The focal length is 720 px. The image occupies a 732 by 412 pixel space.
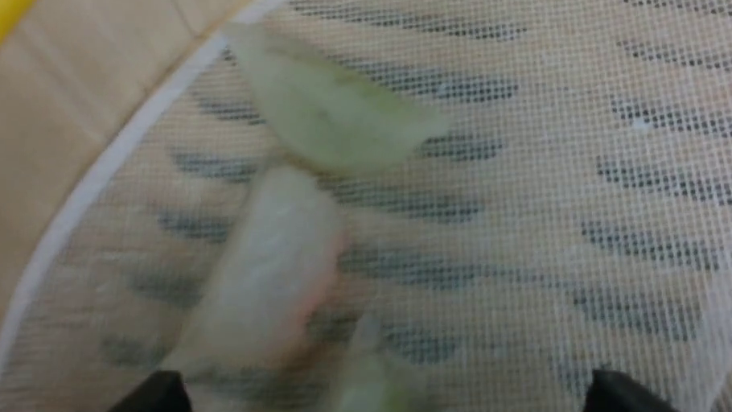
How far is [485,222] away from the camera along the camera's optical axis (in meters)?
0.139

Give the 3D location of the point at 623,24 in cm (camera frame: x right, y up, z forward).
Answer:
(5.4, 3.8, 15.5)

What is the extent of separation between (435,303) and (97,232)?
68 mm

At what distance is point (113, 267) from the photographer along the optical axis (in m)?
0.141

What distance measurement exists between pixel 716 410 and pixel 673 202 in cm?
3.9

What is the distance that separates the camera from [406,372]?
0.128 meters

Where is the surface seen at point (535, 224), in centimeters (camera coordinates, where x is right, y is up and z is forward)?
(3.2, -0.4, 13.8)

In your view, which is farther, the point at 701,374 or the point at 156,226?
the point at 156,226

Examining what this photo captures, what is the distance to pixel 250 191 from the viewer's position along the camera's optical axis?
0.143 metres

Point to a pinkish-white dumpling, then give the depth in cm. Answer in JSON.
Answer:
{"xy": [271, 268], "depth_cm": 13.7}

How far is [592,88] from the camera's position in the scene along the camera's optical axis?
0.491 ft

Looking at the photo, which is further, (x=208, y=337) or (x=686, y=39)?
(x=686, y=39)

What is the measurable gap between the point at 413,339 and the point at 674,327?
4.6cm

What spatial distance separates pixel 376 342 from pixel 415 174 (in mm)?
35

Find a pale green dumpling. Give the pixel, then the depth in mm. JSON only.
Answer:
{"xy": [335, 110], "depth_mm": 151}

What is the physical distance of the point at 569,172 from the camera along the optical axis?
5.60 inches

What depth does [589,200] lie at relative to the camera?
13.9cm

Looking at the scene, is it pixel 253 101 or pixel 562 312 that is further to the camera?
pixel 253 101

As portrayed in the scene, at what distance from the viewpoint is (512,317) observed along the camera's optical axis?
13.1 centimetres
